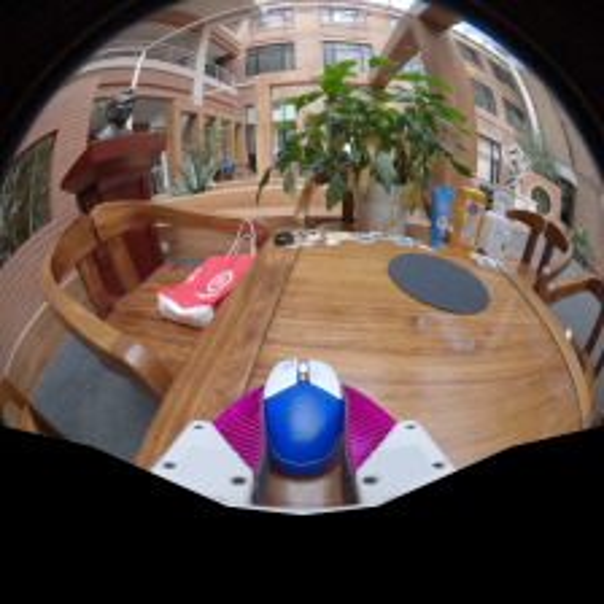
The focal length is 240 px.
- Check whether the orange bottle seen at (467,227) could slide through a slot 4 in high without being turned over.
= No.
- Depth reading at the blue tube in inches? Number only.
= 17.9
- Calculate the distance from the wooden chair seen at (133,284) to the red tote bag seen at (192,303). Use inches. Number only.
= 17.0
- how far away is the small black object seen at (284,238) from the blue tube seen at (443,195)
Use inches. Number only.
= 15.9
